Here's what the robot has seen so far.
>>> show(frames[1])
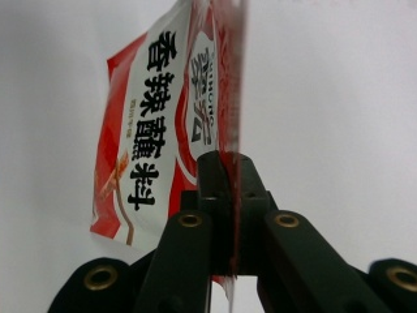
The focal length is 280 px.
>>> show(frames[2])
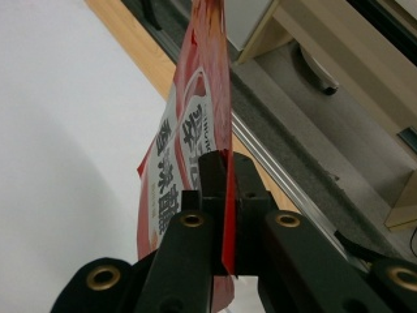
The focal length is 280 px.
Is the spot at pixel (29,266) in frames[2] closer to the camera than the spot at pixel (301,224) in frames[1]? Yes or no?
no
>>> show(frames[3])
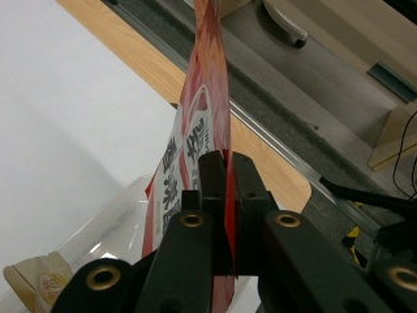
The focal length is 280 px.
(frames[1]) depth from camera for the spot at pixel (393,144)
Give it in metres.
0.298 m
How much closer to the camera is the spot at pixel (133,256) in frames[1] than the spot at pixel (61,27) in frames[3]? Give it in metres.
0.200 m
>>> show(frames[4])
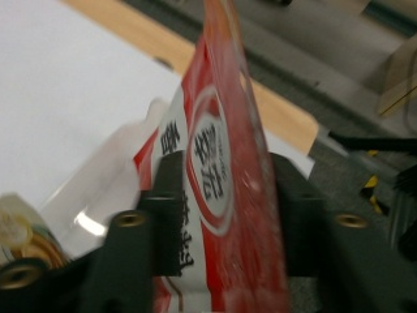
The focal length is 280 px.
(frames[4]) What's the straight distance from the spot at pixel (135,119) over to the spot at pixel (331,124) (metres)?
1.149 m
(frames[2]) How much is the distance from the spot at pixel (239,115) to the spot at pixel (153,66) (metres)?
0.922 m
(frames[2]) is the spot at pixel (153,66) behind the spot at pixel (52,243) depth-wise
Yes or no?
yes
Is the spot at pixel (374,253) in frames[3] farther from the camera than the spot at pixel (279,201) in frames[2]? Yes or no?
yes
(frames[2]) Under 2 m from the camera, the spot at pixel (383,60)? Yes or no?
yes
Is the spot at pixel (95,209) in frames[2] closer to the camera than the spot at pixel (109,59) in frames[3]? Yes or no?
yes
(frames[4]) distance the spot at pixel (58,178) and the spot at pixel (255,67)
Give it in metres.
1.224 m
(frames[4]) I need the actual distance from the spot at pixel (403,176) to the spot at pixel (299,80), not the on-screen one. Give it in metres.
0.611 m
